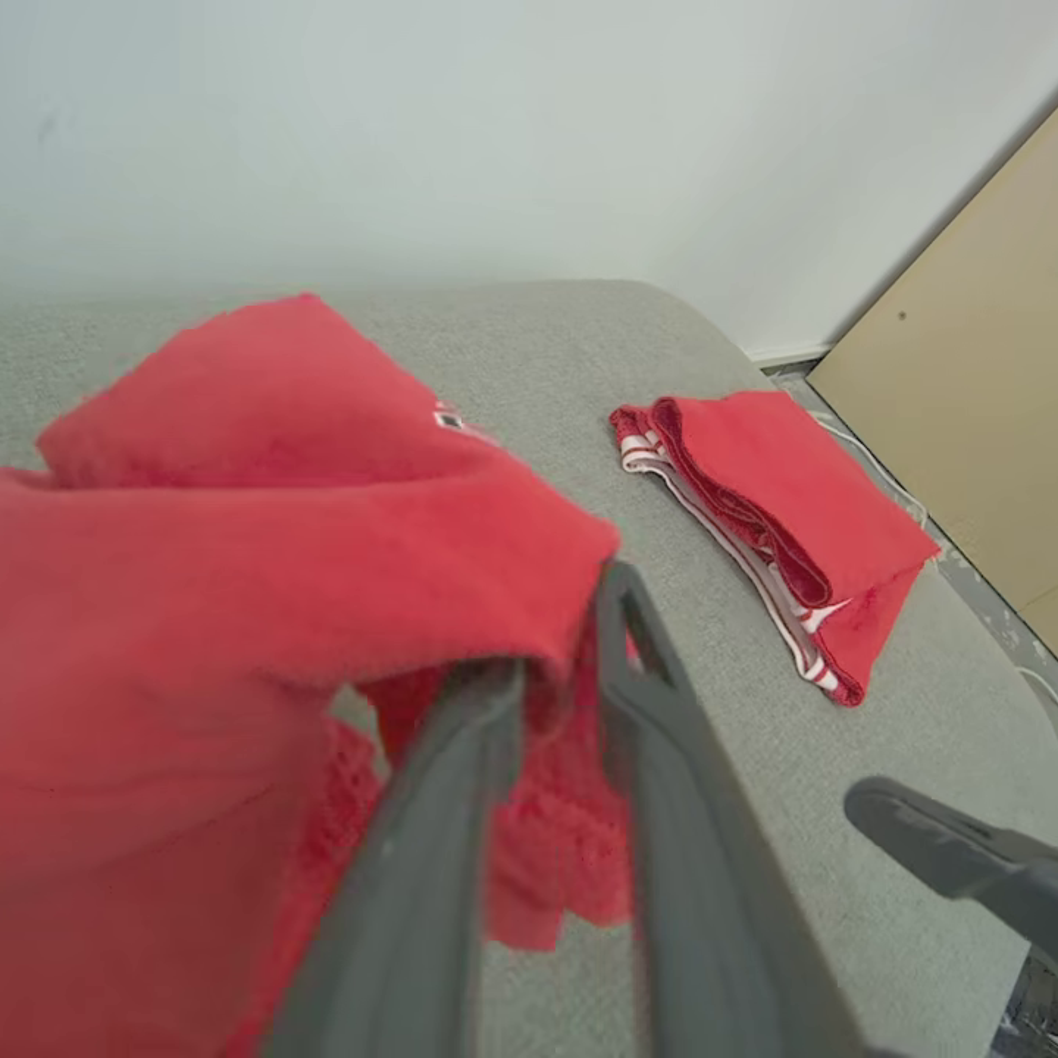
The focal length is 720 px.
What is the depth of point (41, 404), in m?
0.264
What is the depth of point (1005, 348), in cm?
110.7
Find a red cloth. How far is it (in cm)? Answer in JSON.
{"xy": [820, 538], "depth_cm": 36.4}
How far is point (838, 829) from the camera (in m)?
0.306
